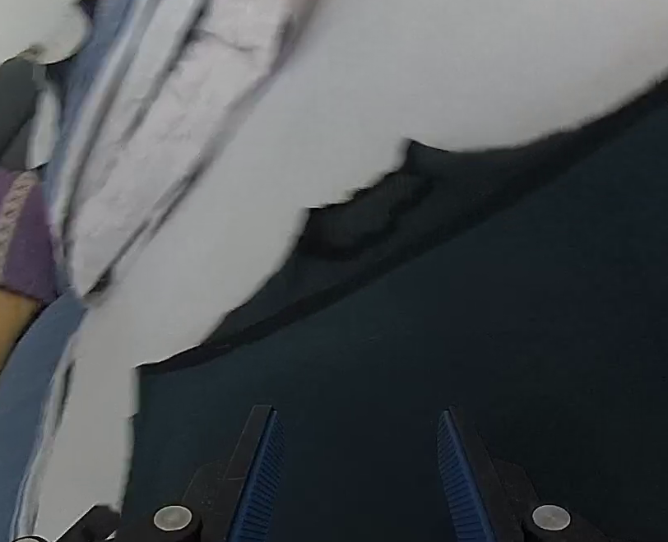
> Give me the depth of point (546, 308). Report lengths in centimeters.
Roughly 15.2 cm from the viewpoint.
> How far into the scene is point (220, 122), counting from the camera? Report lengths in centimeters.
64.1 cm.
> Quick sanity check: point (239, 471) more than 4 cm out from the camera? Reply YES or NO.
YES
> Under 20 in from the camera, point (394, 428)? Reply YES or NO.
YES
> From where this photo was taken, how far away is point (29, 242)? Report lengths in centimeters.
It's about 128.9 cm away.
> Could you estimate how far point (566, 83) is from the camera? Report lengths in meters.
I'd say 0.207 m.
